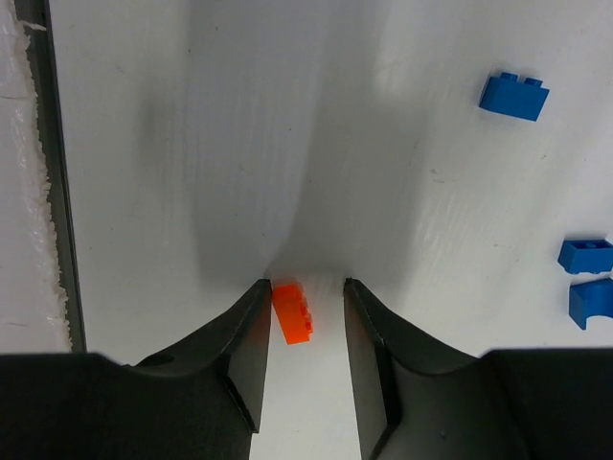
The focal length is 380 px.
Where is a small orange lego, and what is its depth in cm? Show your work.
Location: (290, 306)
Edges: (277, 318), (307, 308)
Apparent span = sqrt((307 - 277)**2 + (318 - 308)**2) = 32 px
Physical span ~ 1.3 cm
Distance = focal length * physical span / apparent span = 380 * 1.3 / 32 = 15.4 cm
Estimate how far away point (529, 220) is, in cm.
13.7
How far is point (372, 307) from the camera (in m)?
0.110
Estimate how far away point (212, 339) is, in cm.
8.7
